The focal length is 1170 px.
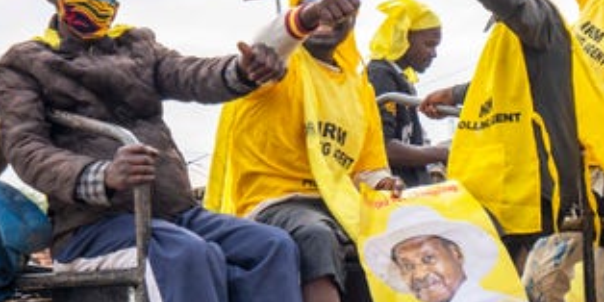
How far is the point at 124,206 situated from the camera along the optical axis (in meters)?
3.07

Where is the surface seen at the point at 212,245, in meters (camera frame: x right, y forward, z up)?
(-0.22, 2.88, -0.23)

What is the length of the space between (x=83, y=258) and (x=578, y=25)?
265 centimetres

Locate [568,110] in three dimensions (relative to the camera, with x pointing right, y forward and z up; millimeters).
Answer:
(820, 3581, 124)

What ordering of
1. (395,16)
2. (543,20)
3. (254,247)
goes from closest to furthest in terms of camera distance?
(254,247)
(543,20)
(395,16)

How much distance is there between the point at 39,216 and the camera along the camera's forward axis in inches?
120

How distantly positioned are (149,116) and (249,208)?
50 cm

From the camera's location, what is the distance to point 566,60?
3.58 m

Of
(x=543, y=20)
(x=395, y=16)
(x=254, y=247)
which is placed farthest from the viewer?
(x=395, y=16)

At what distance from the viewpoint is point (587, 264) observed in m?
3.60

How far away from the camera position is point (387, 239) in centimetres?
312

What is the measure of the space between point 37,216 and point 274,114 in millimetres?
914

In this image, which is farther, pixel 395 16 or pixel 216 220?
pixel 395 16

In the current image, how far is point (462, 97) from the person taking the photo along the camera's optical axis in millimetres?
4598

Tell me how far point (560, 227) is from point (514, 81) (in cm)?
48

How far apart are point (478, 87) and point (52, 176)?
1423 mm

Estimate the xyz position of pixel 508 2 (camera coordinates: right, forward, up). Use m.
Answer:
(0.61, 3.42, 0.43)

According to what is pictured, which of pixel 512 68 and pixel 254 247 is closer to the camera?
pixel 254 247

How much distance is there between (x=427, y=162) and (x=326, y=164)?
113cm

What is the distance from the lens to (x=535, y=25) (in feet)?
11.4

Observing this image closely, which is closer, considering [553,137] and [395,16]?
[553,137]

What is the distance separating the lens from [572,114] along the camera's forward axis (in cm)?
358

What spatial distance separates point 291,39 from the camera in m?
3.26
